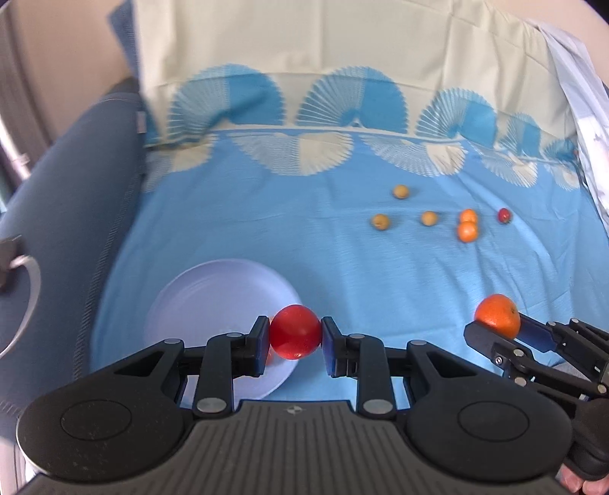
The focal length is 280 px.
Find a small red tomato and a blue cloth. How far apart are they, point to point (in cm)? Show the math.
Small red tomato: pixel (295, 330), depth ≈ 13.5 cm
Blue cloth: pixel (72, 212), depth ≈ 30.4 cm
Offset in the image plane ≈ 32.9 cm
Depth offset = 30.4 - 13.5 = 16.9 cm
Distance = √(offset in the image plane² + depth offset²) = √(32.9² + 16.9²) = 37.0 cm
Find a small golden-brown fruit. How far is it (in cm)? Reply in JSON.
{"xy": [381, 222], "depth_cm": 43.8}
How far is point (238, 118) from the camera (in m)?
0.55
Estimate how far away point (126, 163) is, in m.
0.45
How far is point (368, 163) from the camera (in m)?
0.55
